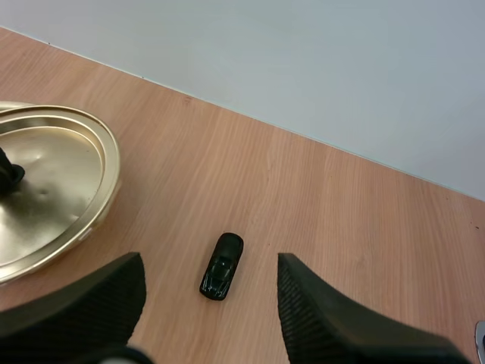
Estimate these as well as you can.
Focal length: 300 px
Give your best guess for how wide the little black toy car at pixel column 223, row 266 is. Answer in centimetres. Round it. 3 cm
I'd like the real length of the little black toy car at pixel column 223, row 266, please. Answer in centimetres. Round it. 7 cm
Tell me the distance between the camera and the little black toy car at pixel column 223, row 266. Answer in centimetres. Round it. 29 cm
